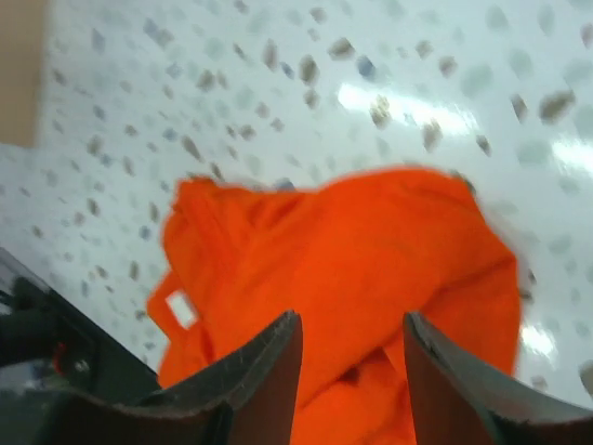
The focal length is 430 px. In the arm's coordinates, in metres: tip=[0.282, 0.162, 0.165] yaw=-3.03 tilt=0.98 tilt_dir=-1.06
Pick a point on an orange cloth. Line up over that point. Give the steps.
Orange cloth: at (359, 251)
Where the gripper would land: (450, 297)
Gap right in the image ≈ -0.053 m
Gap up in the image ≈ 0.026 m
Image right, in the arm's axes = (cos(yaw), sin(yaw)) = (cos(-3.03), sin(-3.03)) = (-0.994, -0.111)
Image up, in the arm's axes = (-sin(yaw), cos(yaw)) = (0.111, -0.994)
Move = gap right * image right + gap up * image up = -0.053 * (-0.994, -0.111) + 0.026 * (0.111, -0.994) = (0.056, -0.020) m
Goal = tip + move = (0.282, 0.162) + (0.056, -0.020) = (0.338, 0.142) m
Distance to move = sqrt(0.056^2 + (-0.020)^2) = 0.059 m
Lined up already (within 0.02 m)? 0.059 >= 0.02, so no
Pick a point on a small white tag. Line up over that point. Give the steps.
Small white tag: at (179, 303)
Where the gripper would land: (450, 297)
Gap right in the image ≈ -0.224 m
Gap up in the image ≈ -0.013 m
Image right, in the arm's axes = (cos(yaw), sin(yaw)) = (cos(-3.03), sin(-3.03)) = (-0.994, -0.111)
Image up, in the arm's axes = (-sin(yaw), cos(yaw)) = (0.111, -0.994)
Move = gap right * image right + gap up * image up = -0.224 * (-0.994, -0.111) + (-0.013) * (0.111, -0.994) = (0.221, 0.038) m
Goal = tip + move = (0.282, 0.162) + (0.221, 0.038) = (0.503, 0.200) m
Distance to move = sqrt(0.221^2 + 0.038^2) = 0.224 m
Lined up already (within 0.02 m)? 0.224 >= 0.02, so no
